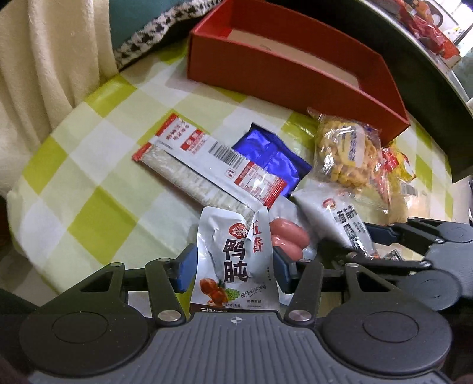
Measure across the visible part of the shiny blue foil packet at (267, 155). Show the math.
Real size ≈ 7.1 cm
Opposite edges: (244, 134), (298, 182)
Size in the image = √((298 - 244)² + (182 - 134)²) = 72 px
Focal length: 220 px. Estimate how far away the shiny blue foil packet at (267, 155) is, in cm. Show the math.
Depth = focal length · real size / size in the image = 220 · 7.1 / 72 = 21.7 cm
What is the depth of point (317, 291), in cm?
7.4
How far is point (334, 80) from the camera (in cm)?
19.1
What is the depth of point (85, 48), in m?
0.147
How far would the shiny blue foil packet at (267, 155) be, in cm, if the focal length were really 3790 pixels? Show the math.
Depth = focal length · real size / size in the image = 3790 · 7.1 / 72 = 373.7 cm
